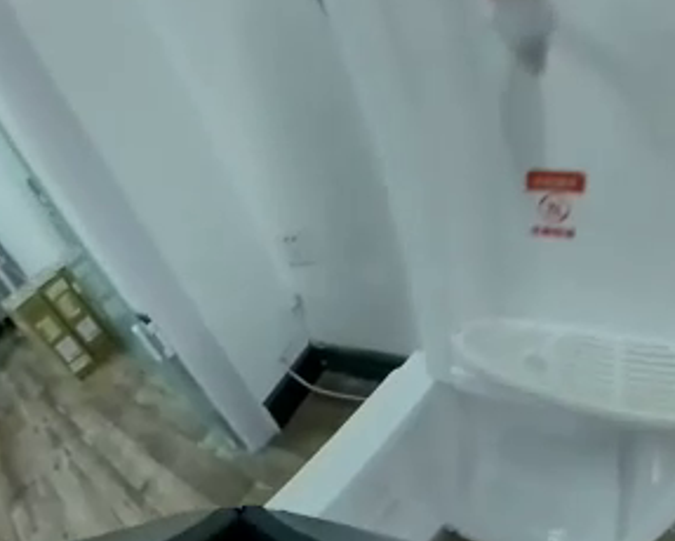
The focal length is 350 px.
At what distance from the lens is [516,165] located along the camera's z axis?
218mm

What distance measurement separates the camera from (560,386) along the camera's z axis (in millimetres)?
230

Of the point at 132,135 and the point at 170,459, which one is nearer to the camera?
the point at 132,135

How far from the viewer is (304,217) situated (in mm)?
674

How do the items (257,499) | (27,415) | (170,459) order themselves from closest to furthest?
(257,499)
(170,459)
(27,415)

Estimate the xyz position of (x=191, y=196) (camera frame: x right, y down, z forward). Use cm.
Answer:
(-25.7, -14.2, 61.1)

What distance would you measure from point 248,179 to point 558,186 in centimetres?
56.8

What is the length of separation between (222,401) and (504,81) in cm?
70.1

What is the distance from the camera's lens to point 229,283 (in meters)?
0.693

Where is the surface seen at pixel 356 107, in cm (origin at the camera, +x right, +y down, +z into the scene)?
(3.2, -22.7, 49.8)

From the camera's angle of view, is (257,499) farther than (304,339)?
No

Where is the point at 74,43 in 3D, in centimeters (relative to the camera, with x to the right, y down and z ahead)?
(-36.3, -36.5, 41.0)

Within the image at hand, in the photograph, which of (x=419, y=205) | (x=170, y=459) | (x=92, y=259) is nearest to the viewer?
(x=419, y=205)

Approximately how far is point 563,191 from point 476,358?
0.428ft

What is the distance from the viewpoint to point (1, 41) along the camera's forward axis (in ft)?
1.070

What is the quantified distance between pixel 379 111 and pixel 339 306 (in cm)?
59.6

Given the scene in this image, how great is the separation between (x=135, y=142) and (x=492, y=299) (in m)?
0.550

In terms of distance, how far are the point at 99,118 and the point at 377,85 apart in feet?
1.548

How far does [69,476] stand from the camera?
2.594 ft

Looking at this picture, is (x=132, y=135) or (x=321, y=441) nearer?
(x=132, y=135)

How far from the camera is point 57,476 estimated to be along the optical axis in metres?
0.797

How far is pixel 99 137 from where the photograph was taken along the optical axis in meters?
0.463

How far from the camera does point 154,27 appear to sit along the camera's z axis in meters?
0.520
